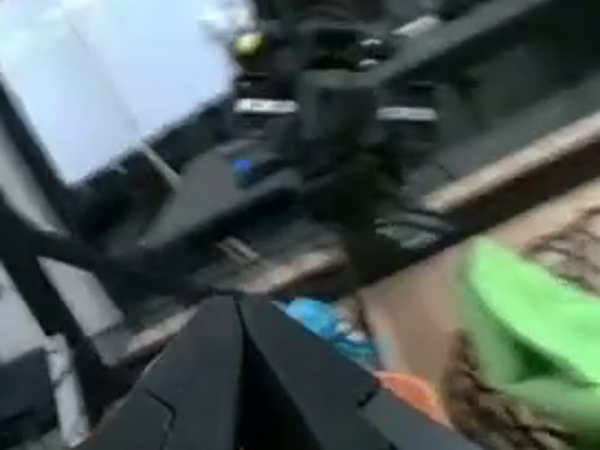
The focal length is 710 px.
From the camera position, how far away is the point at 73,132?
3.246 meters

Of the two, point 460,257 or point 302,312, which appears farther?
point 460,257

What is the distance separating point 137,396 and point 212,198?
1.278 meters

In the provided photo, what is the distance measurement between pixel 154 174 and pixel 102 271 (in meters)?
2.618

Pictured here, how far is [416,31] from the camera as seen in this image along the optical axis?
4.225ft

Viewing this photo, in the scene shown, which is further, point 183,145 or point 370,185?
point 183,145

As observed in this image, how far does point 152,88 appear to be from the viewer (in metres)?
3.253

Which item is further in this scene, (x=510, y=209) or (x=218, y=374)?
(x=510, y=209)

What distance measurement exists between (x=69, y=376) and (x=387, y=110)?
18.26 inches

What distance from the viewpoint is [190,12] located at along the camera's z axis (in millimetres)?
3210

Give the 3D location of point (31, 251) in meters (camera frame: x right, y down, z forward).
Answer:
(-0.311, 0.031, 0.793)

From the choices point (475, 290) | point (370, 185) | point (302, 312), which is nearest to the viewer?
point (475, 290)

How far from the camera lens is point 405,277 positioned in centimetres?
79.4

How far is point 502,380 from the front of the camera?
35.0cm

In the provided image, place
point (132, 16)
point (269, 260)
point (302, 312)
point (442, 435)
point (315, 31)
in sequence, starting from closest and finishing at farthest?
point (442, 435)
point (302, 312)
point (315, 31)
point (269, 260)
point (132, 16)

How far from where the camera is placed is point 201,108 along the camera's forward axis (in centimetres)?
331.9

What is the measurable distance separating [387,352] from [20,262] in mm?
423

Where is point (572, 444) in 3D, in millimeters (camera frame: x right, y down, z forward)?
(119, 98, 347)

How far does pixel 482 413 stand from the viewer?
368 mm

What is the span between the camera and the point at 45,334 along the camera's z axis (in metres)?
0.817

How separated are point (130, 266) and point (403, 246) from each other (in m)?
0.307

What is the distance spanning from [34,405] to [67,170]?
2.562 metres

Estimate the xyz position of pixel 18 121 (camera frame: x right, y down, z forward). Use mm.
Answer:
(-1339, -493, 3231)
